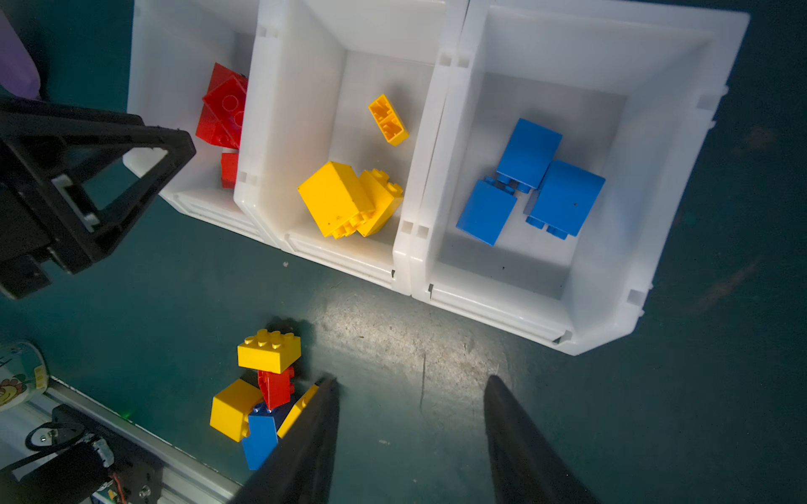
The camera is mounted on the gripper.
1. Starting at the yellow lego at (385,114) and applying the offset to the blue lego at (534,142) twice, on which side of the blue lego at (534,142) do you land, left or right? Answer in JSON.
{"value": "right"}
2. If you stood opposite the camera facing the lens, which side is the studs-up blue brick at (561,202) on, left or right? Answer in JSON.
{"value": "left"}
3. Seen from the reverse side of a transparent slide of this photo, which side of the yellow lego at (385,114) is the blue lego at (534,142) on: right or left? Answer in JSON.
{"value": "left"}
4. Counting pixel columns from the left edge, does the studs-up blue brick at (561,202) come after the middle column? Answer in JSON.
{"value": "yes"}
